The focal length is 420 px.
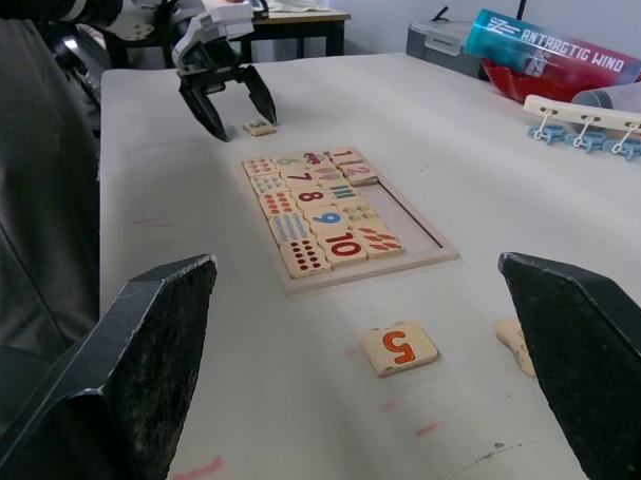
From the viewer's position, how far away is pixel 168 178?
386 millimetres

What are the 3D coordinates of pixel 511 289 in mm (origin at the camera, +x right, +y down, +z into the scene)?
(46, 12, 99)

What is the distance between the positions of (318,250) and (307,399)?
11.5 cm

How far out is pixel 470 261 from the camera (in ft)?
0.947

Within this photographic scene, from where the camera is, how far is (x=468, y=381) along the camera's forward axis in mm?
206

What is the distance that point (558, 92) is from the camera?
1.875 ft

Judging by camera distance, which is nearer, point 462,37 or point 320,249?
point 320,249

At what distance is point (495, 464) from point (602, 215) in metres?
0.260

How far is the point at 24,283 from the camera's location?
0.645 m

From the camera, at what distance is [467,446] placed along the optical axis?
177 mm

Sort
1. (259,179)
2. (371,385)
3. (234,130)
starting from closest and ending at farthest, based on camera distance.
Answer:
(371,385) < (259,179) < (234,130)

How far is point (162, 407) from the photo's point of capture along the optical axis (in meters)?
0.069

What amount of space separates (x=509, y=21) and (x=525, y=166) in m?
0.315

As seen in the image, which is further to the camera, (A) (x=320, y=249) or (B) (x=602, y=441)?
(A) (x=320, y=249)

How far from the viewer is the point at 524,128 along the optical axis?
50.8cm

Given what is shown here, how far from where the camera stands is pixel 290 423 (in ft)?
0.607

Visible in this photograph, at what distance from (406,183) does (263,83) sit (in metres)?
0.222

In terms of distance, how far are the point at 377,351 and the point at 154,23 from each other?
0.416m

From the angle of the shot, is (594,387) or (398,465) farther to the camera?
(398,465)

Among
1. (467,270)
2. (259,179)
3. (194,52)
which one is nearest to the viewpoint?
(467,270)

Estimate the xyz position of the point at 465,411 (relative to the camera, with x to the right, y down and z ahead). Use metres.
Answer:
(0.068, 0.081, 0.192)

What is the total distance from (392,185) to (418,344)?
18.5 centimetres

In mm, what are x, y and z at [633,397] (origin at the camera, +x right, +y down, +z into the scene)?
(47, 24, 61)
